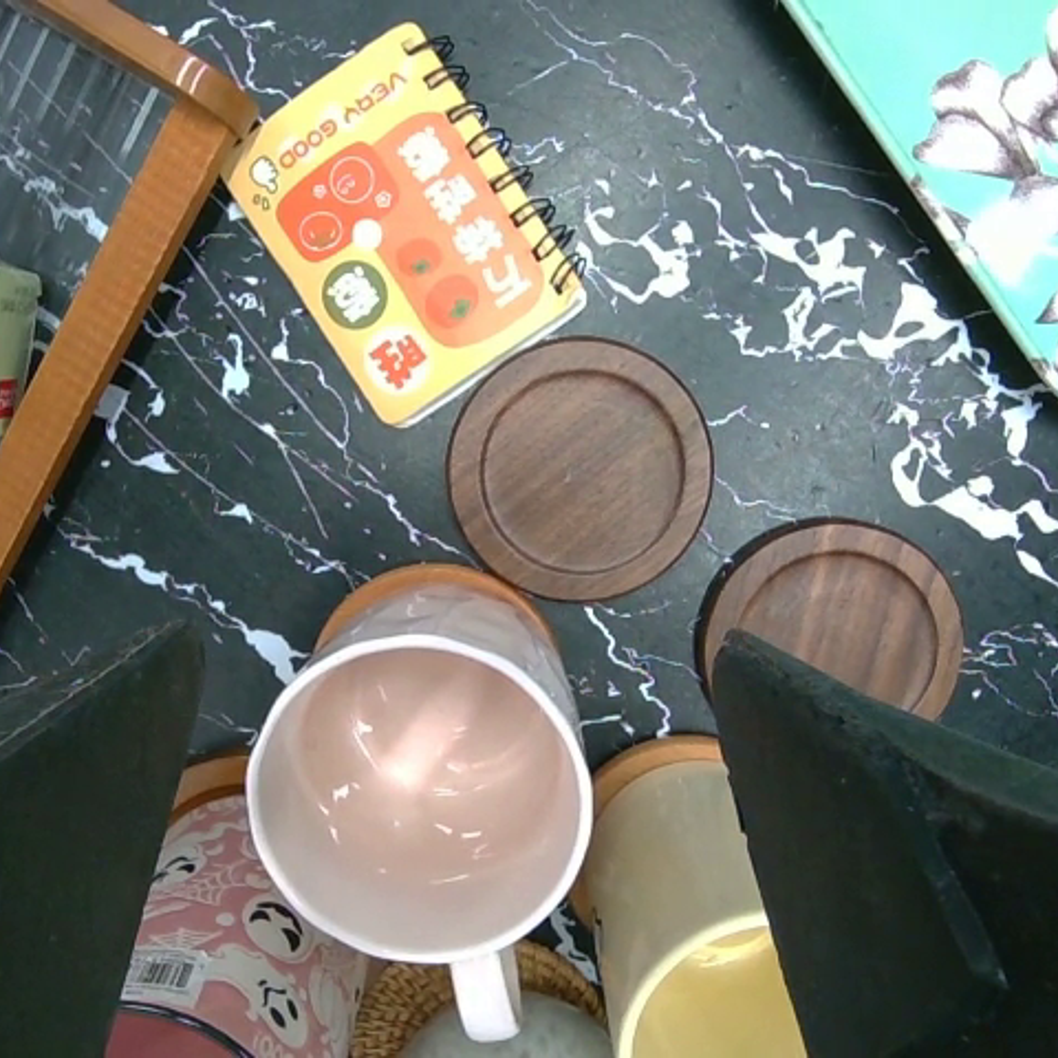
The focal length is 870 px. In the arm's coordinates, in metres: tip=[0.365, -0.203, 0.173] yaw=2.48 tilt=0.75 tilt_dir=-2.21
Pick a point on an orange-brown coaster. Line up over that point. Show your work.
Orange-brown coaster: pixel (847, 596)
Spot straight below the gripper: (468, 537)
Error right in the image ≈ 0.129 m
Error up in the image ≈ -0.020 m
Image right, in the arm's axes = (cos(yaw), sin(yaw)) = (cos(2.48), sin(2.48)) = (-0.789, 0.614)
Image up, in the arm's axes = (-sin(yaw), cos(yaw)) = (-0.614, -0.789)
Move = error right × image right + error up × image up = 0.129 × (-0.789, 0.614) + (-0.020) × (-0.614, -0.789) = (-0.090, 0.095) m
New position = tip + move = (0.365, -0.203) + (-0.090, 0.095) = (0.275, -0.108) m
Length of the move = √((-0.090)² + 0.095²) = 0.131 m
Lined up to begin with (within 0.02 m)? 0.131 ≥ 0.02, so no
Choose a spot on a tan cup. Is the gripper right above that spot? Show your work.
Tan cup: pixel (666, 898)
Spot straight below the gripper: (468, 537)
Error right in the image ≈ 0.055 m
Error up in the image ≈ -0.088 m
Image right, in the arm's axes = (cos(yaw), sin(yaw)) = (cos(2.48), sin(2.48)) = (-0.789, 0.614)
Image up, in the arm's axes = (-sin(yaw), cos(yaw)) = (-0.614, -0.789)
Move = error right × image right + error up × image up = 0.055 × (-0.789, 0.614) + (-0.088) × (-0.614, -0.789) = (0.011, 0.103) m
New position = tip + move = (0.365, -0.203) + (0.011, 0.103) = (0.376, -0.100) m
Length of the move = √(0.011² + 0.103²) = 0.104 m
Lined up (within 0.02 m)? 0.104 ≥ 0.02, so no
